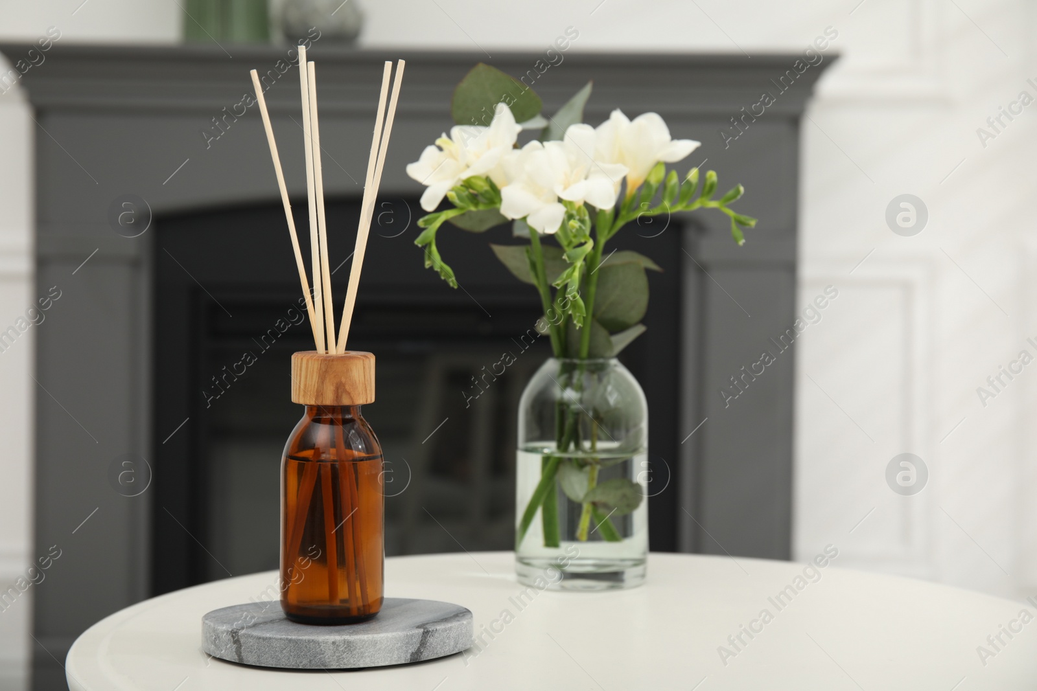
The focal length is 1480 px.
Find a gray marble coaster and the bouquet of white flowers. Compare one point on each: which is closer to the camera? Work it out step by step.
Gray marble coaster: at (338, 642), depth ≈ 66.5 cm
Bouquet of white flowers: at (564, 271), depth ≈ 78.7 cm
Depths: 66.5 < 78.7
Closer to the camera: gray marble coaster
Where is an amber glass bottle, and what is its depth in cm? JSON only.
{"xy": [331, 494], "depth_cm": 68.4}
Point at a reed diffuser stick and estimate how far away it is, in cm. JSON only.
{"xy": [311, 199], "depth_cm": 70.4}
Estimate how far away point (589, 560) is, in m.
0.822
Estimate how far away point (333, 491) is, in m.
0.685
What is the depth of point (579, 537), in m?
0.822
